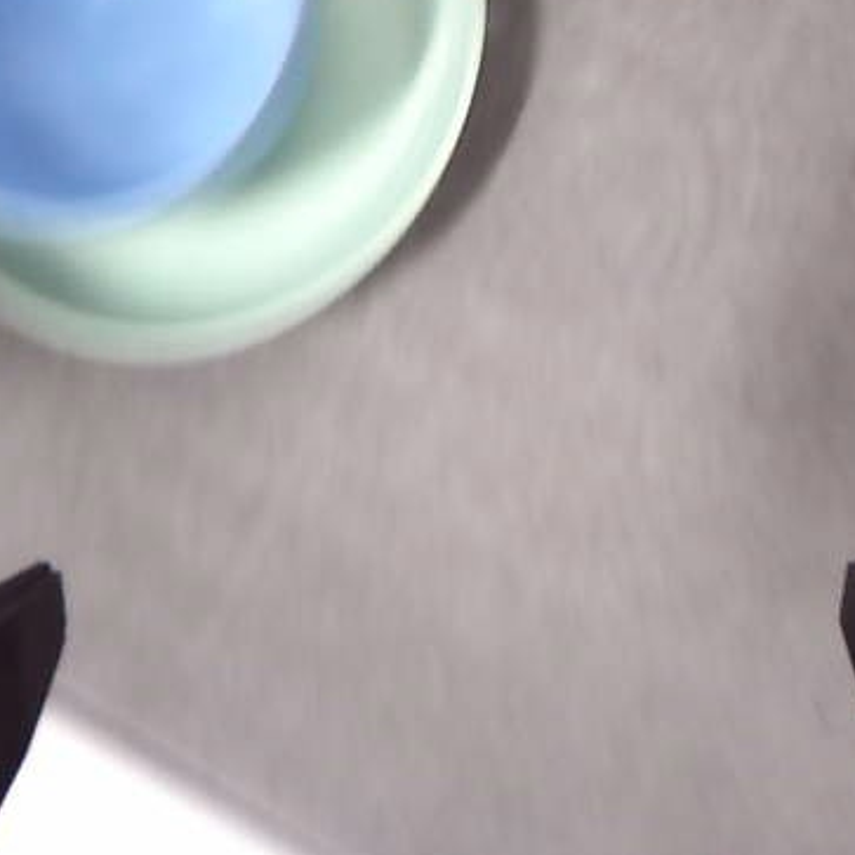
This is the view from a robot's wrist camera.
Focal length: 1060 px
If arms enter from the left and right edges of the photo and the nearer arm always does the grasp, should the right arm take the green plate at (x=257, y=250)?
No.
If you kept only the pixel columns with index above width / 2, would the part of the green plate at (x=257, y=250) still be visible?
No.
